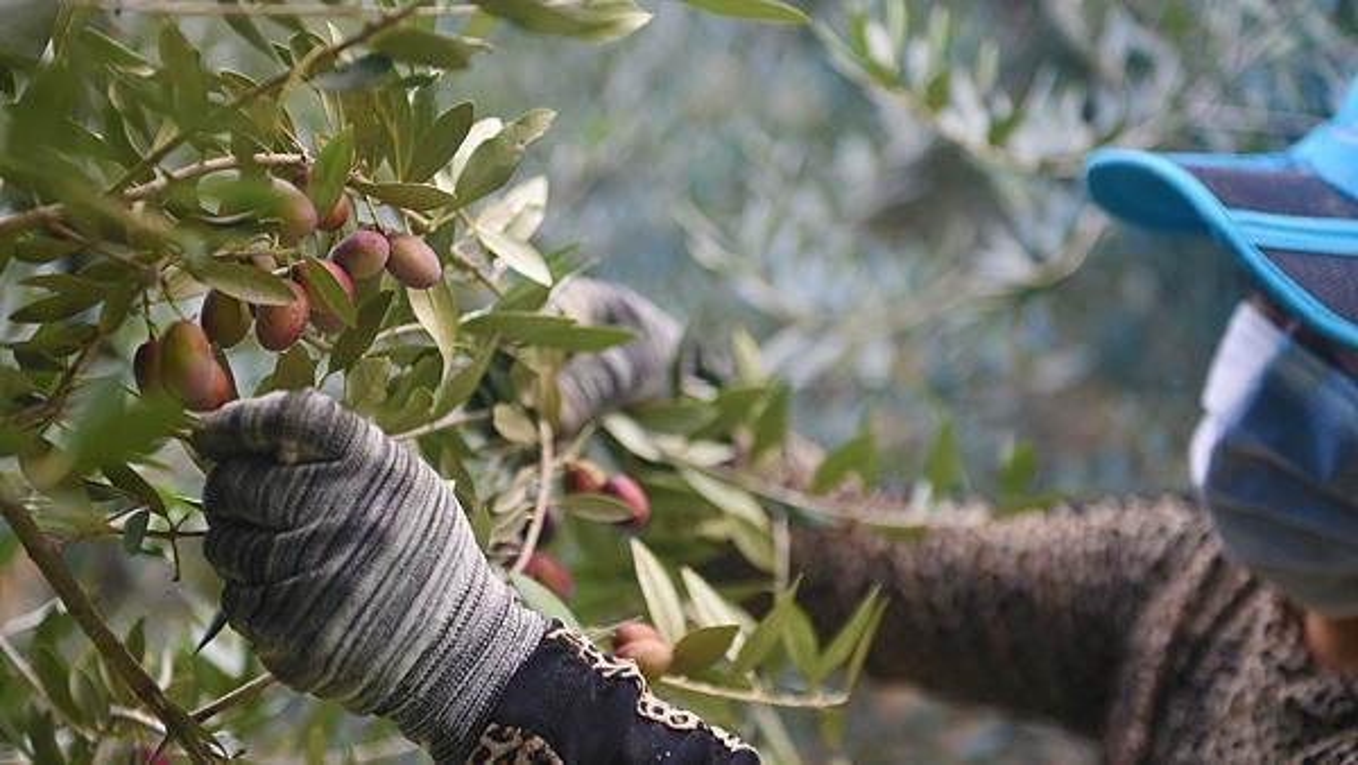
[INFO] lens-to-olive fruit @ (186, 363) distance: 865 millimeters
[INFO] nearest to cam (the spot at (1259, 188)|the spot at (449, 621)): the spot at (449, 621)
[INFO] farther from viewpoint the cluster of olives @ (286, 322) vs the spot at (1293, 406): the spot at (1293, 406)
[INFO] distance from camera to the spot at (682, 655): 1023 millimeters
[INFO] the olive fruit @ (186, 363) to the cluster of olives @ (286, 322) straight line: 34 millimeters
